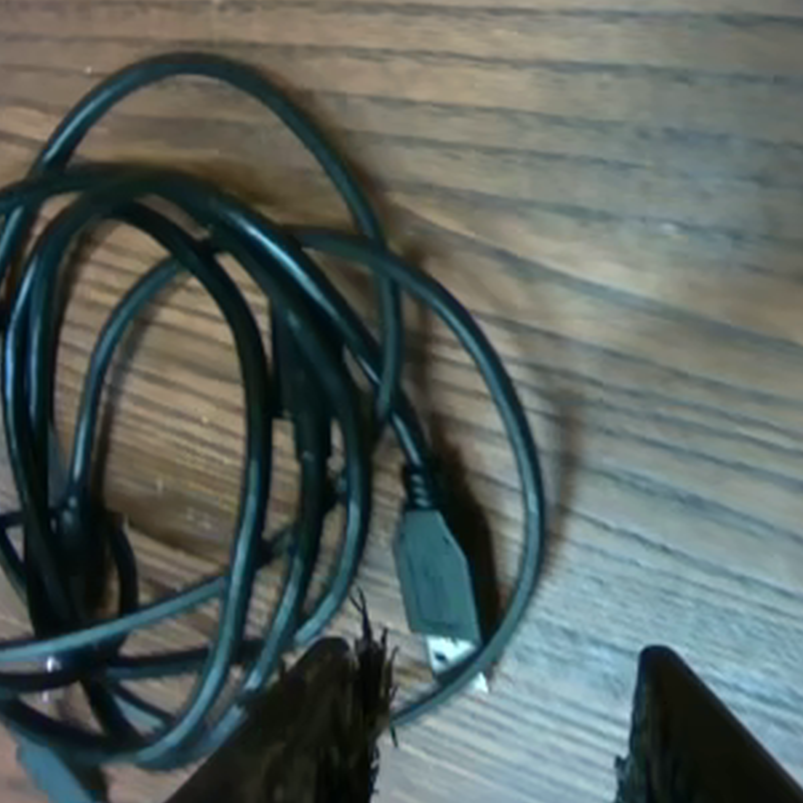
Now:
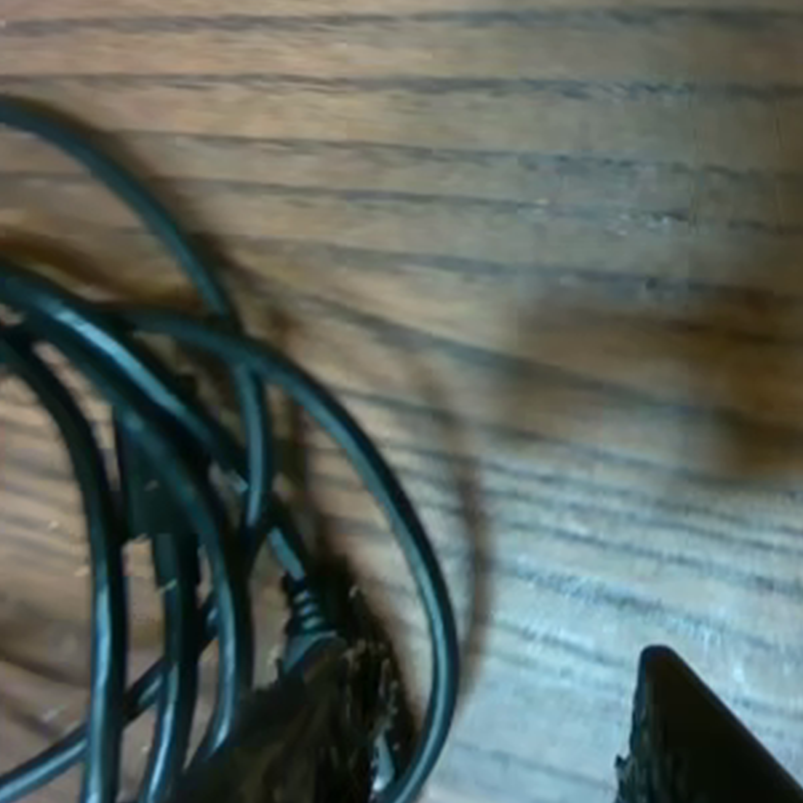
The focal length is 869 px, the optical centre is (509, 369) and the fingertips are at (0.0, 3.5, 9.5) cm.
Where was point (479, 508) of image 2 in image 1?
[574, 416]
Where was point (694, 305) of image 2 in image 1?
[767, 253]
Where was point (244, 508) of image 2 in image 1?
[375, 397]
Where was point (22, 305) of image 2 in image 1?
[212, 222]
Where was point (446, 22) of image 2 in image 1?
[585, 18]
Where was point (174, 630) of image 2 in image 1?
[307, 495]
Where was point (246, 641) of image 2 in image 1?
[367, 511]
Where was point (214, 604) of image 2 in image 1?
[345, 474]
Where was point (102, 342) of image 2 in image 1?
[278, 253]
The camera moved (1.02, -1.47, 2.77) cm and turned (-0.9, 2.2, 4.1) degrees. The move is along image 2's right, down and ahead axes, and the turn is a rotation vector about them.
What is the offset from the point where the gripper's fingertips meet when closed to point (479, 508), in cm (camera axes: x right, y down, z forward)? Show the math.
Same point in image 1: (574, 416)
Lens distortion: small
Without the rotation = (574, 416) rotated by (0.9, -2.2, -4.1) degrees = (543, 399)
Disparity in y = 399 - 508 = -109 px
Pixels from centre = 399 - 369 = 30 px
Depth = (focal length * move down - pixels from centre * move ahead) / disparity = (869 * (-1.47) - 30 * 2.77) / (-109) = (-1277.43 - 83.1) / (-109) = -1360.53 / (-109) = 12.5 cm
Right of the camera = (x - centre x) * depth / focal length = (479 - 509) * 12.5 / 869 = -0.4 cm
Down from the camera = (y - centre y) * depth / focal length = (508 - 369) * 12.5 / 869 = 2.0 cm
Offset = (right, down, depth) - fingertips = (-0.4, 2.0, 12.5) - (0.0, 3.5, 9.5) = (-0.4, -1.5, 3.0) cm
Between the fingers? no
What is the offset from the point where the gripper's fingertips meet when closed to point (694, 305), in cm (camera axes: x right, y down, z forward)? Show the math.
Same point in image 1: (767, 253)
Lens distortion: small
Without the rotation = (767, 253) rotated by (0.9, -2.2, -4.1) degrees = (722, 224)
Disparity in y = 224 - 305 = -81 px
Pixels from centre = 224 - 369 = -145 px
Depth = (focal length * move down - pixels from centre * move ahead) / disparity = (869 * (-1.47) - (-145) * 2.77) / (-81) = (-1277.43 - (-401.65)) / (-81) = -875.78 / (-81) = 10.8 cm
Right of the camera = (x - centre x) * depth / focal length = (694 - 509) * 10.8 / 869 = 2.3 cm
Down from the camera = (y - centre y) * depth / focal length = (305 - 369) * 10.8 / 869 = -0.8 cm
Offset = (right, down, depth) - fingertips = (2.3, -0.8, 10.8) - (0.0, 3.5, 9.5) = (2.3, -4.3, 1.3) cm
Between the fingers? no
